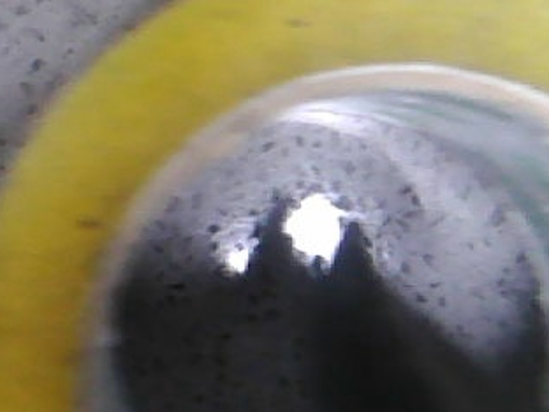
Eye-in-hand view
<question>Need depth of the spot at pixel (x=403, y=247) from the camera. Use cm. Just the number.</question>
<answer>15.7</answer>
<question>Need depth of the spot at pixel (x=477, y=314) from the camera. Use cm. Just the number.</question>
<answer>15.9</answer>
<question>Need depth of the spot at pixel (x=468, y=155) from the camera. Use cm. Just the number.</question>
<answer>15.7</answer>
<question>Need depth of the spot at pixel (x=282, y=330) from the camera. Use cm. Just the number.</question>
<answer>15.5</answer>
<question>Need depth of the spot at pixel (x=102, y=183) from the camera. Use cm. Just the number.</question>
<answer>9.8</answer>
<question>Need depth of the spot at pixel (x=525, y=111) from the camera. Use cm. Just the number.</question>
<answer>10.7</answer>
